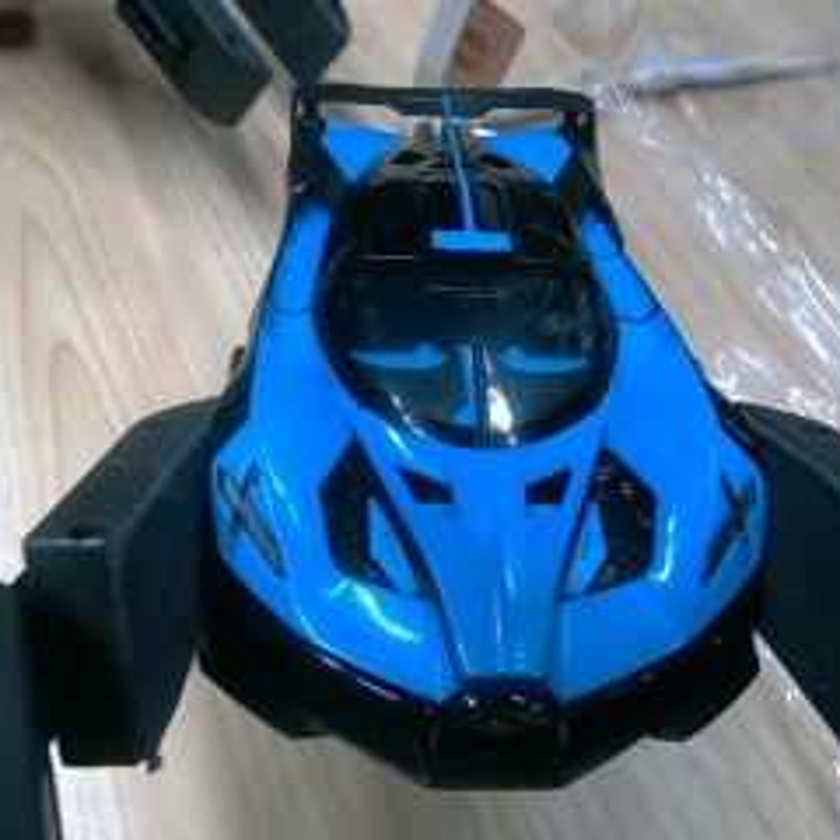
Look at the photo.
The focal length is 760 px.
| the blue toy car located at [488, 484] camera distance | 8 cm |
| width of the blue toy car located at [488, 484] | 6 cm |
